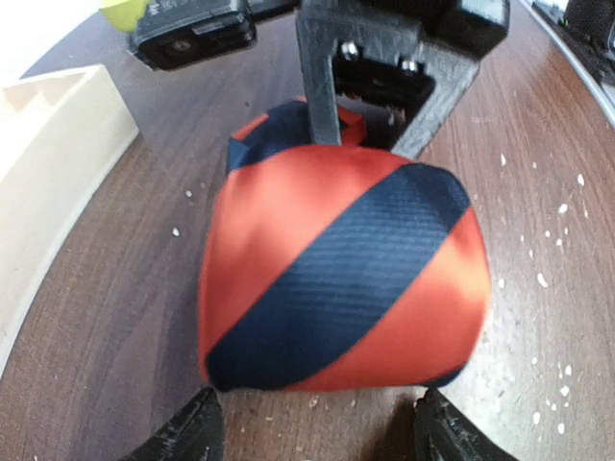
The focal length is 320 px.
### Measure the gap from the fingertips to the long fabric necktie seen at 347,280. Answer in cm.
5.2 centimeters

